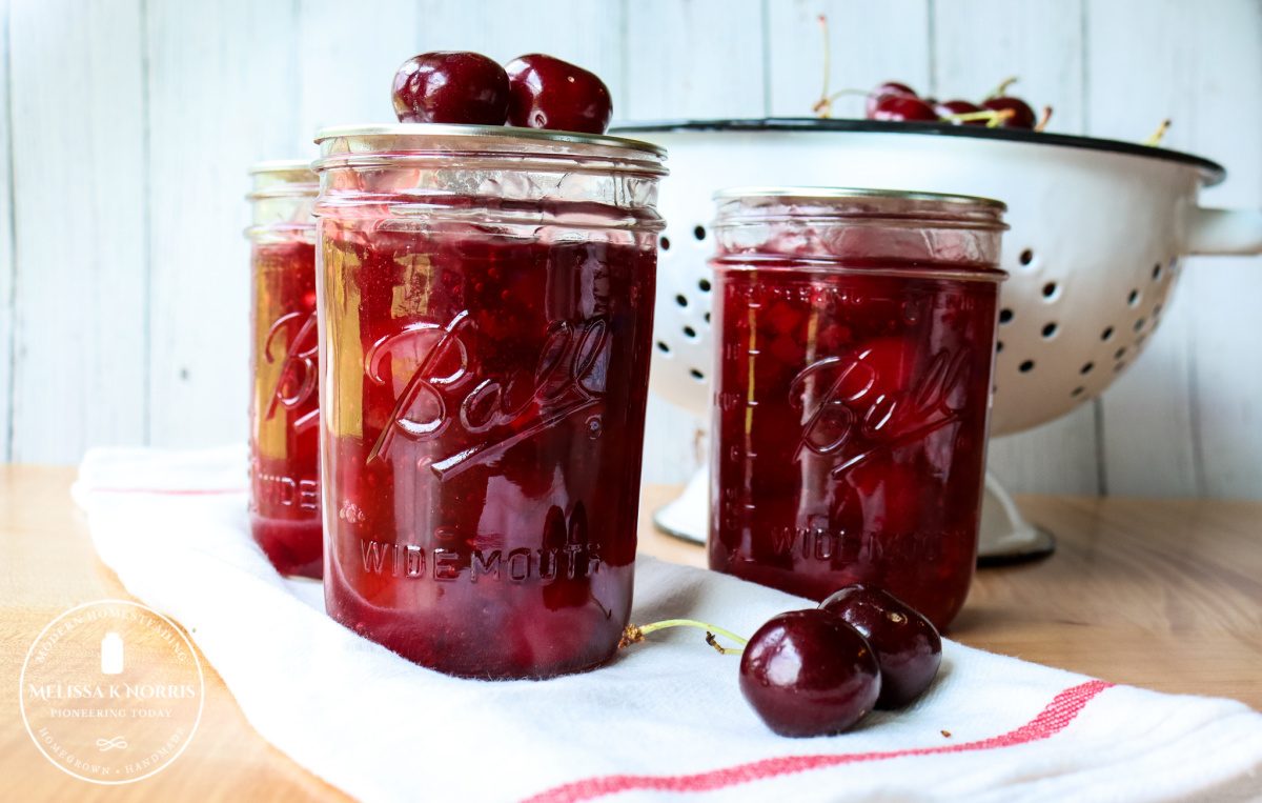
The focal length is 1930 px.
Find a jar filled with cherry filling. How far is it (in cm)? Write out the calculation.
Position in the image: (484, 389)
Edges: (484, 127), (487, 677)
Apparent span = sqrt((487 - 484)**2 + (677 - 127)**2) = 550 px
Physical span ~ 12.9 cm
Distance from the camera = focal length * physical span / apparent span = 1930 * 12.9 / 550 = 45.3 cm
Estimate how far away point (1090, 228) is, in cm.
58.4
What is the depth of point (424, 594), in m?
0.456
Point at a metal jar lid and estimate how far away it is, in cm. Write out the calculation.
Position in the image: (482, 145)
Edges: (316, 140), (664, 153)
Apparent span = sqrt((664 - 316)**2 + (153 - 140)**2) = 348 px
Physical span ~ 8.0 cm
Distance from the camera = focal length * physical span / apparent span = 1930 * 8.0 / 348 = 44.4 cm
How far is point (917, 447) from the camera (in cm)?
51.0
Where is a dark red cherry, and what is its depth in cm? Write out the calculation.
Position in the image: (809, 675)
Edges: (740, 658), (879, 689)
Apparent span = sqrt((879 - 740)**2 + (689 - 658)**2) = 142 px
Physical span ~ 3.1 cm
Distance from the camera = focal length * physical span / apparent span = 1930 * 3.1 / 142 = 42.1 cm
